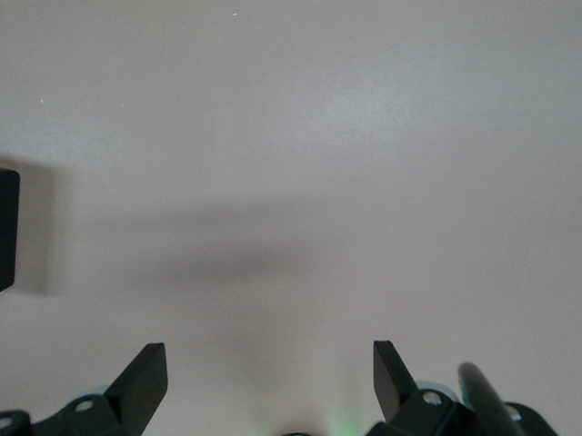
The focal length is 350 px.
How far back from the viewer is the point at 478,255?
62.2 centimetres

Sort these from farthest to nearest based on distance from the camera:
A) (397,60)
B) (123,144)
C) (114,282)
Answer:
(114,282)
(123,144)
(397,60)

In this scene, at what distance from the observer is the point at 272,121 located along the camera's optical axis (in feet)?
1.949

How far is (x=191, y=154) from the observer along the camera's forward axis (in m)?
0.610

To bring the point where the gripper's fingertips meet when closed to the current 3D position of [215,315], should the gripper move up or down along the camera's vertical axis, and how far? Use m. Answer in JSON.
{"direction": "down", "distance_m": 0.123}

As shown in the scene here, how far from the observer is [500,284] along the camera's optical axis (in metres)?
0.630

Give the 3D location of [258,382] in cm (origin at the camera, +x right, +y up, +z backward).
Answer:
(-6.8, -32.2, -69.0)

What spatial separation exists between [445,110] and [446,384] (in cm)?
51.0

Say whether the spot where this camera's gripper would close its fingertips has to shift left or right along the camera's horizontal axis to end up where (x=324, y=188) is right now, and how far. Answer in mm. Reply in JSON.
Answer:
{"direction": "right", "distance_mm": 64}

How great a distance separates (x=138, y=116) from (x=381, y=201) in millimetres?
444

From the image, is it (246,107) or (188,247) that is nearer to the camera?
(246,107)

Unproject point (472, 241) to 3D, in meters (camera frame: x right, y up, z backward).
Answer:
(0.316, -0.038, -0.618)

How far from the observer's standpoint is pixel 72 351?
2.280 feet

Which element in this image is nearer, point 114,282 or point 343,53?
point 343,53

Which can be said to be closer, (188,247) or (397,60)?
(397,60)

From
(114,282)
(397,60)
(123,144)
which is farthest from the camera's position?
(114,282)

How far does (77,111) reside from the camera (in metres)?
0.604

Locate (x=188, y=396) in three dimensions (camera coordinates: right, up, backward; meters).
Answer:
(-0.210, -0.357, -0.703)

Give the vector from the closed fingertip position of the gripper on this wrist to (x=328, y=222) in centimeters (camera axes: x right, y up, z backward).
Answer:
(7.3, 5.5, -45.9)

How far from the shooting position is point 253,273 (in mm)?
647

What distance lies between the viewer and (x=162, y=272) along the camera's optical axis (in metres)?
0.655

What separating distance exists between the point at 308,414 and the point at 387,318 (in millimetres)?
257

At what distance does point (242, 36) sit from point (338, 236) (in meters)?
0.372

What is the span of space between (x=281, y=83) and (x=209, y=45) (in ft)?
0.434

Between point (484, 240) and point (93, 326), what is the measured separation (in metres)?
0.751

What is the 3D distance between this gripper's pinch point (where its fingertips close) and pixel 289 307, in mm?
504

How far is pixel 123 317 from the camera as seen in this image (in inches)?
26.62
